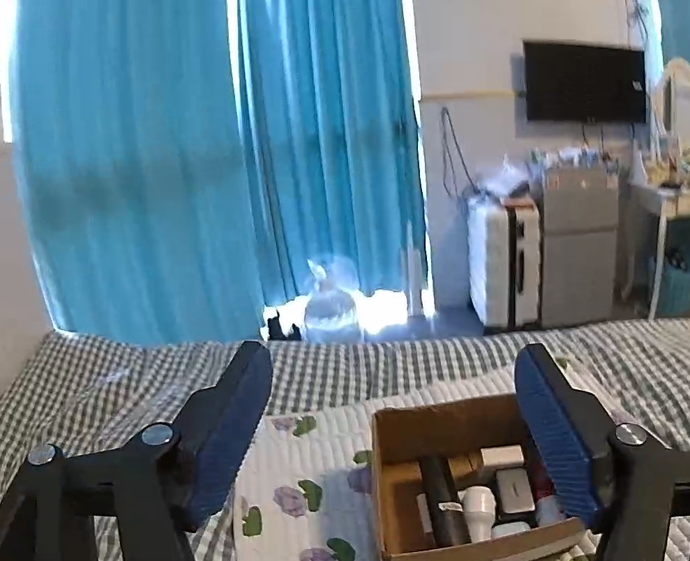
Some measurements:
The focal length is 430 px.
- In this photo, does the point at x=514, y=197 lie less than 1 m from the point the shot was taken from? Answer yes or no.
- no
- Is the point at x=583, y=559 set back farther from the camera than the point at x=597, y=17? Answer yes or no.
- no
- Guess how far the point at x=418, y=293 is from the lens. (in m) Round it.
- 2.4 m
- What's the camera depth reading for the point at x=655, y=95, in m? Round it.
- 1.6 m
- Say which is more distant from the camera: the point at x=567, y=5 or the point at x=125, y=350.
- the point at x=567, y=5
